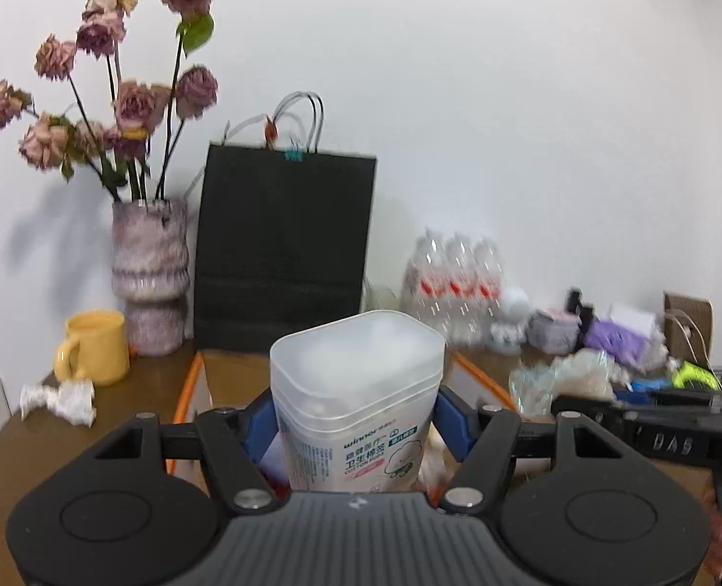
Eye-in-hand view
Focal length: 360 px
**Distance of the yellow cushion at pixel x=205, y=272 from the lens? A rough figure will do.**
no yellow cushion in view

**Give me the range from the camera to the surface at x=176, y=481. A rough figure will do.**
6 centimeters

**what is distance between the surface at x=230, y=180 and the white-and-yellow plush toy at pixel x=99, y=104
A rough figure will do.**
no white-and-yellow plush toy in this image

**Locate an orange-rimmed cardboard container and estimate the distance from the camera (centimetres).**
x=187, y=396, 30 centimeters

**Find the yellow mug. Give the pixel, then the depth in centimetres.**
x=95, y=348, 38 centimeters

**In three-dimensional space, how far apart are the black paper bag at pixel x=284, y=247 and the surface at x=249, y=378? A rough figure will do.**
20 centimeters

